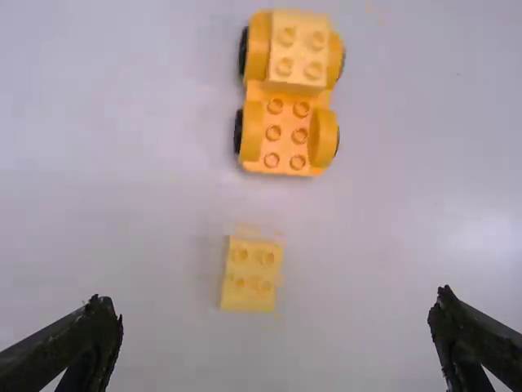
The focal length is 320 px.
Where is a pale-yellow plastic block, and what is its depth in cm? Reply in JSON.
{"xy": [253, 269], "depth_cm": 18.7}
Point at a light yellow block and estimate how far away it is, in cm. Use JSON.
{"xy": [299, 40], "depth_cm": 16.6}
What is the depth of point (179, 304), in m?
0.200
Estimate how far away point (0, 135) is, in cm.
17.8
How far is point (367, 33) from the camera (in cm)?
21.3
